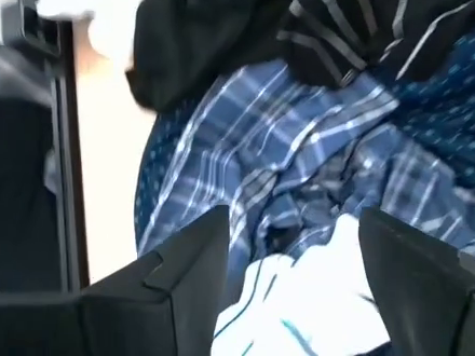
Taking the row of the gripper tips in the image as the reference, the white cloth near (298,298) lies below it.
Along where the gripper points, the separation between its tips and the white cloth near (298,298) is 8.6 centimetres.
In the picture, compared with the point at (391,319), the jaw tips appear higher.
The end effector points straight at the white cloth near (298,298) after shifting 1.3 centimetres right and 10.6 centimetres down.
